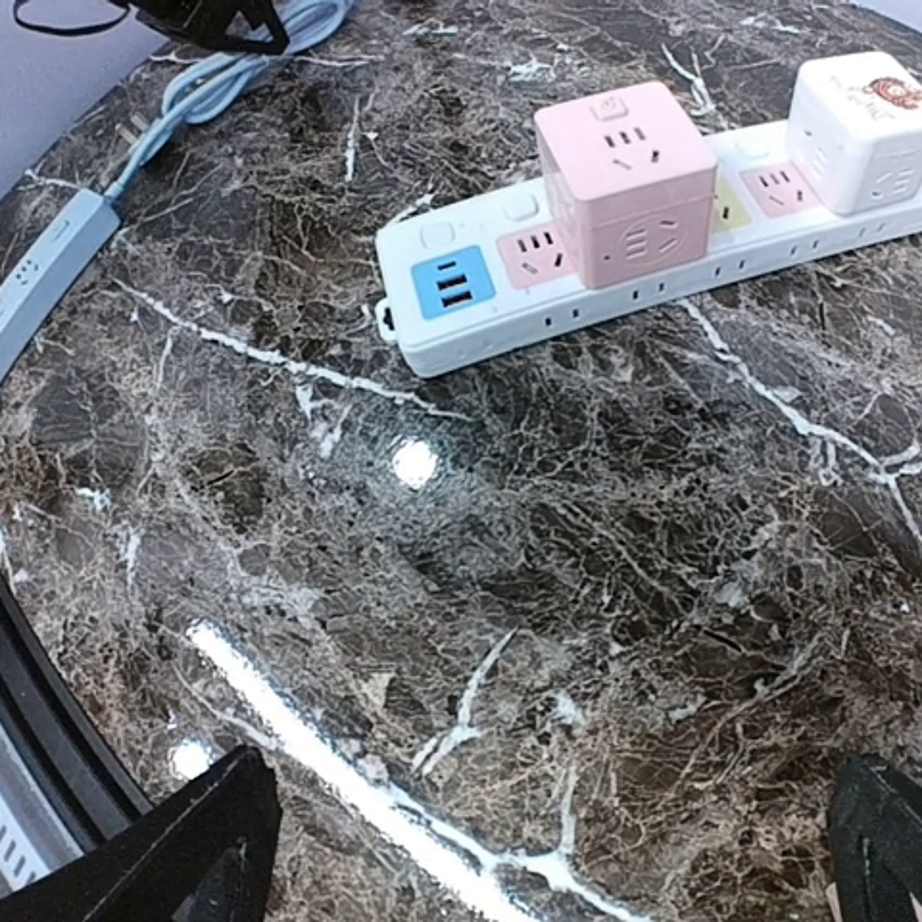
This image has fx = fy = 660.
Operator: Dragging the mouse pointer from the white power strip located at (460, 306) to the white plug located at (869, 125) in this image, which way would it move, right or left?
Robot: right
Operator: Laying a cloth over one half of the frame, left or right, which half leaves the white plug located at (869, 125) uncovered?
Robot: left
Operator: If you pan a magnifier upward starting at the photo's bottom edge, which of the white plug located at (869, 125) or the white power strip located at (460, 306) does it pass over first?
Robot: the white power strip
